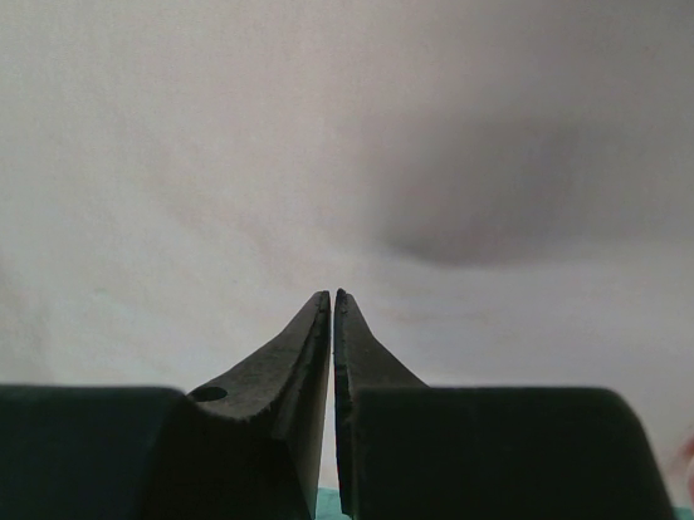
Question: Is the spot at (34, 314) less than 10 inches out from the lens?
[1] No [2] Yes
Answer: [2]

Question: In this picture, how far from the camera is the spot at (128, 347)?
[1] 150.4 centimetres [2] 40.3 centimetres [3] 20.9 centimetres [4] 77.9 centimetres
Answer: [3]

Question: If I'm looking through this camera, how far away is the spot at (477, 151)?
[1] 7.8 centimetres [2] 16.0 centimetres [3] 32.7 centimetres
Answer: [2]

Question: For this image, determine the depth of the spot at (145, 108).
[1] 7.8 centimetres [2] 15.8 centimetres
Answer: [2]

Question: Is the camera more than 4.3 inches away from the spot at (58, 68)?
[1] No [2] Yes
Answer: [2]

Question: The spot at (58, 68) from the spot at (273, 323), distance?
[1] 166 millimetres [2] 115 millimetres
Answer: [2]

